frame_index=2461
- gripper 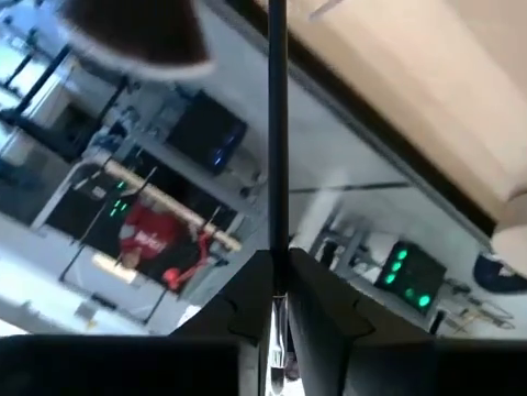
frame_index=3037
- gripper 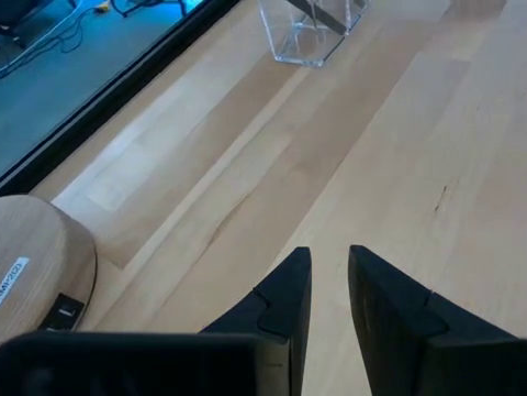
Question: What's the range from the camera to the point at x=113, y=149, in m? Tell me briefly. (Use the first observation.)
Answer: Approximately 2.75 metres.

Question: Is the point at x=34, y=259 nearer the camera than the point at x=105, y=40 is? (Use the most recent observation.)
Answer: Yes.

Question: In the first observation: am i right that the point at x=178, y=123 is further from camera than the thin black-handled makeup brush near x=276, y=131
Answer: Yes.

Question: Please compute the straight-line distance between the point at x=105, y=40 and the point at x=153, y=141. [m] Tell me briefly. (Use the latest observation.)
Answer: ~2.44 metres

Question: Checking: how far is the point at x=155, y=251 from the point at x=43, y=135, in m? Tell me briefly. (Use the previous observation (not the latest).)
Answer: 1.25 metres or so.

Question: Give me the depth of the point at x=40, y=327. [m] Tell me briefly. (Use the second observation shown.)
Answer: About 0.22 metres.

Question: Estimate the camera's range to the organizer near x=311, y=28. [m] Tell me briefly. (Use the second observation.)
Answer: About 0.37 metres.

